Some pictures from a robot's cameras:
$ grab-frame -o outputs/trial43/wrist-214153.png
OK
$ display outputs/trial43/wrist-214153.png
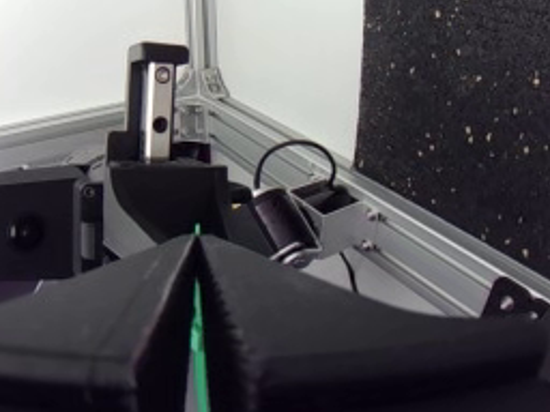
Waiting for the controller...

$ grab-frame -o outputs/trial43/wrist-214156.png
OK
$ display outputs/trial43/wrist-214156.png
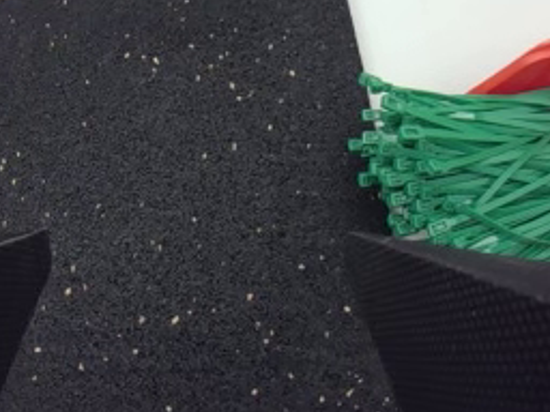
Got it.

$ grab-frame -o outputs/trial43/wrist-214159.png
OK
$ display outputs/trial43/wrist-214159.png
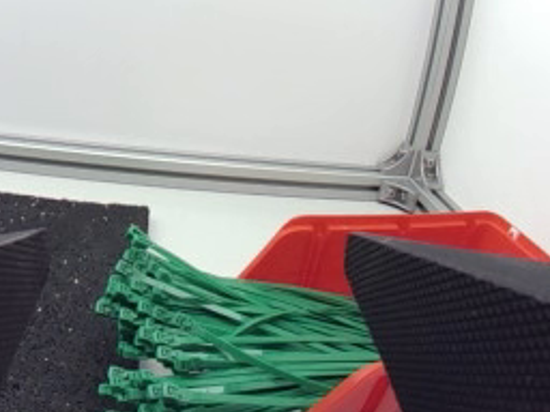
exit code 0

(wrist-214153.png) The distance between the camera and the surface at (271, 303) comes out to 6.8 centimetres.
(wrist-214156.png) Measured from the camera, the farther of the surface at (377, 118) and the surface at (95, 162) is the surface at (95, 162).
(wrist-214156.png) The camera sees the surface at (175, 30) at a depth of 39.6 centimetres.
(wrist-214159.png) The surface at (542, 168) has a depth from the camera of 46.5 centimetres.
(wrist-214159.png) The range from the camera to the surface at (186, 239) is 51.6 centimetres.
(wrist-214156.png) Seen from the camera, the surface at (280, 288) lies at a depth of 35.9 centimetres.
